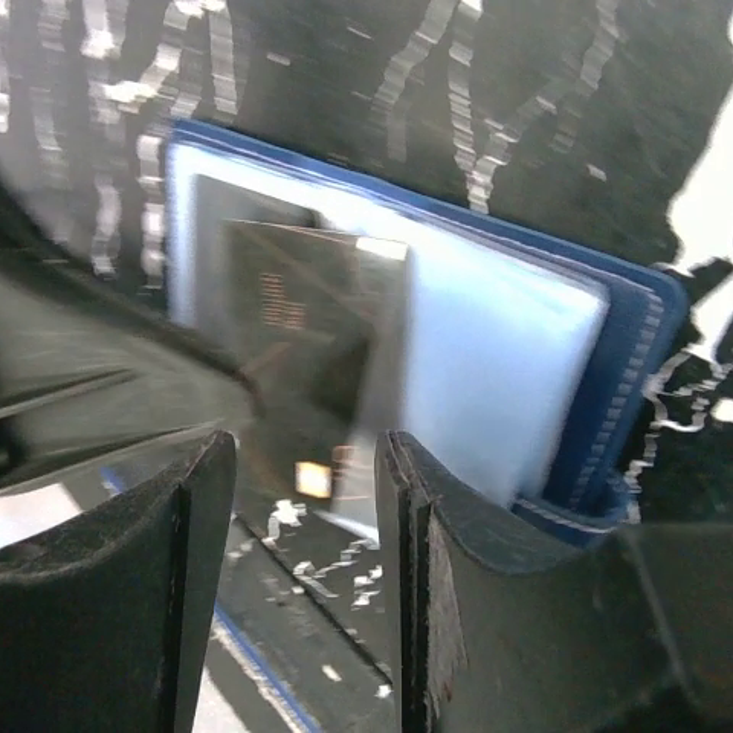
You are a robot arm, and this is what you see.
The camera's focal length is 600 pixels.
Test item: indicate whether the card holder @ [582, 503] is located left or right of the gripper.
right

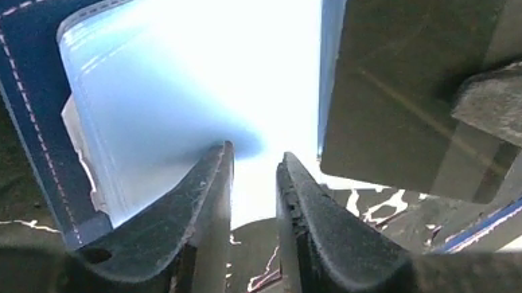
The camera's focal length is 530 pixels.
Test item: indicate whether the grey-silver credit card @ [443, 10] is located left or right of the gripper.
right

